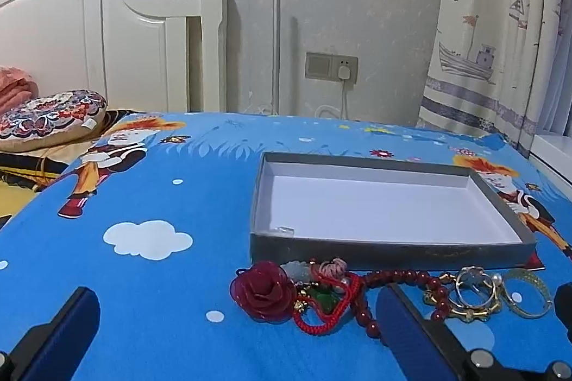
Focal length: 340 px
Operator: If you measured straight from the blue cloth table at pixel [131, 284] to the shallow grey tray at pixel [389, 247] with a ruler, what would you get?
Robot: Estimated: 8.3 in.
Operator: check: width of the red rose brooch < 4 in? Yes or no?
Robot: yes
